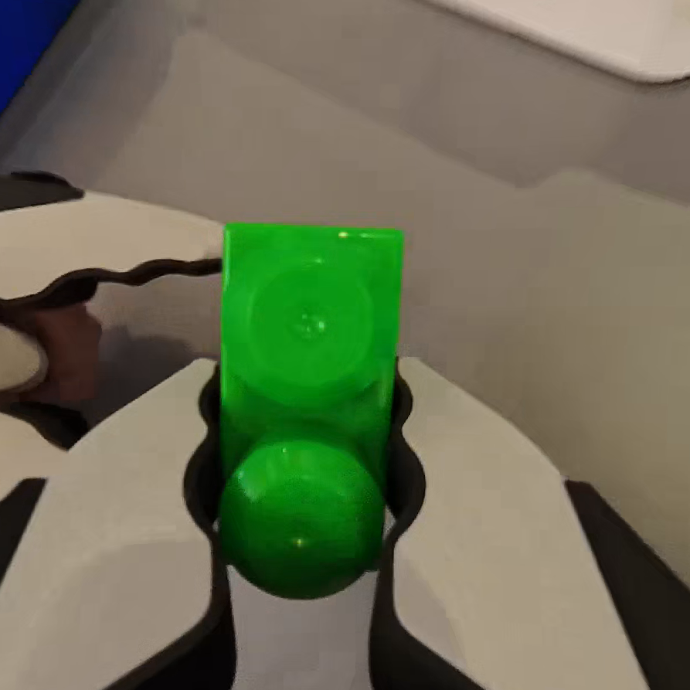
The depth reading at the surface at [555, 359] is 26.5cm.
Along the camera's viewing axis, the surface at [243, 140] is 33.7cm out.
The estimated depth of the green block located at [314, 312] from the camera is 9.1cm.
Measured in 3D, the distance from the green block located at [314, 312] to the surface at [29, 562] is 5.0cm.
